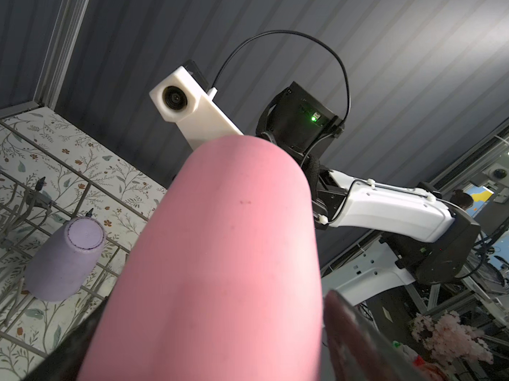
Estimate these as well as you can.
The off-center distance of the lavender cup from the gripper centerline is 194 mm left.
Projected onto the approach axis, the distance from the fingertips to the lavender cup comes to 159 mm.
